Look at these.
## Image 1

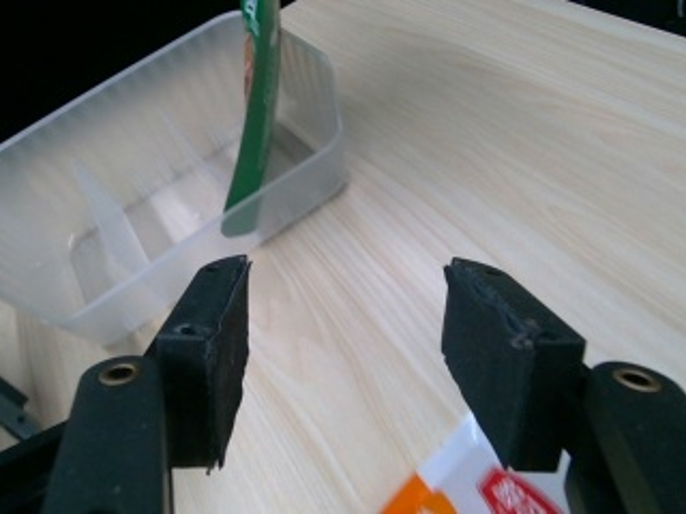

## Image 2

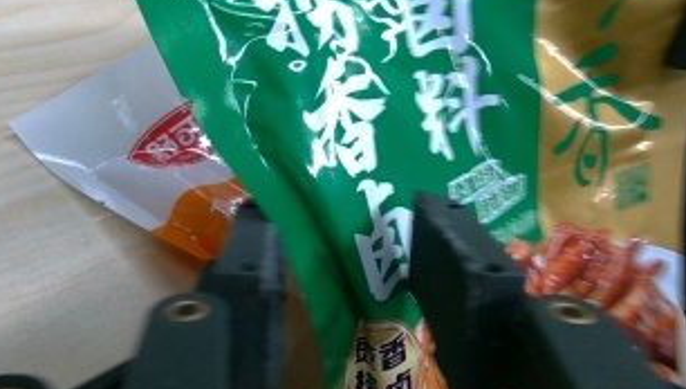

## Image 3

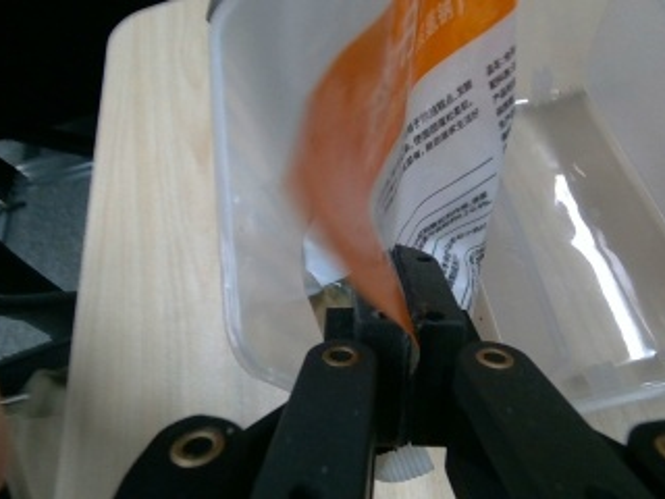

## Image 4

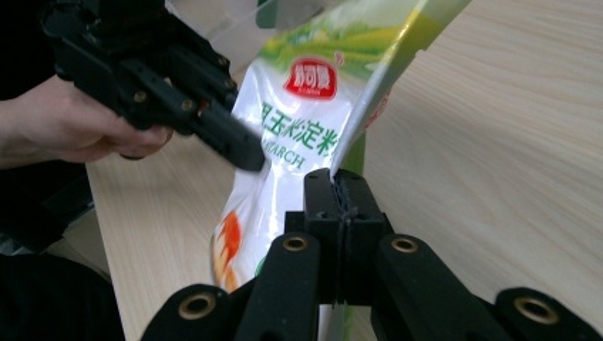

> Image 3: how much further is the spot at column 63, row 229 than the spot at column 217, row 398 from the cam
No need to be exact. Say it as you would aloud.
nine hundred fifty-six millimetres
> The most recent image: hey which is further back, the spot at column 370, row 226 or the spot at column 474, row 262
the spot at column 474, row 262
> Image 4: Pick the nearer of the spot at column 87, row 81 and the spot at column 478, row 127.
the spot at column 87, row 81
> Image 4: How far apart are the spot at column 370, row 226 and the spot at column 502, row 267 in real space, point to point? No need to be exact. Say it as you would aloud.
one hundred forty-six millimetres
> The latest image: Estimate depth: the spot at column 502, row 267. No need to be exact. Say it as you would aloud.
one hundred seventy-four millimetres
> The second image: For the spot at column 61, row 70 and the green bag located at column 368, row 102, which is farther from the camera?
the spot at column 61, row 70
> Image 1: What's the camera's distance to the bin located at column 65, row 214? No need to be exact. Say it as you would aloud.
three hundred fifty-four millimetres
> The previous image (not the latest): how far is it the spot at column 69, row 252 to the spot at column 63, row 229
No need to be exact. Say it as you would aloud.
seventy-six millimetres
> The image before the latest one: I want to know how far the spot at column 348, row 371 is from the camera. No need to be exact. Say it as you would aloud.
sixty-seven millimetres
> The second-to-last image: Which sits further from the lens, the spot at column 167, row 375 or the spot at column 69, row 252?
the spot at column 69, row 252
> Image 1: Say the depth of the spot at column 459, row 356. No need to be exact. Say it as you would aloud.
ninety-five millimetres
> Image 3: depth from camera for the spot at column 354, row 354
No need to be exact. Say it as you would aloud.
seventy-one millimetres
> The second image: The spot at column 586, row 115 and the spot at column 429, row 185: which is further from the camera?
the spot at column 586, row 115
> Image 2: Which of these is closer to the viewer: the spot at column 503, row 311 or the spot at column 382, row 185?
the spot at column 503, row 311
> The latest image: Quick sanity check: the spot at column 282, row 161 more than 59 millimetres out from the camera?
yes
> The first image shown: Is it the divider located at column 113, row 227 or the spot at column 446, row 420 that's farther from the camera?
the divider located at column 113, row 227
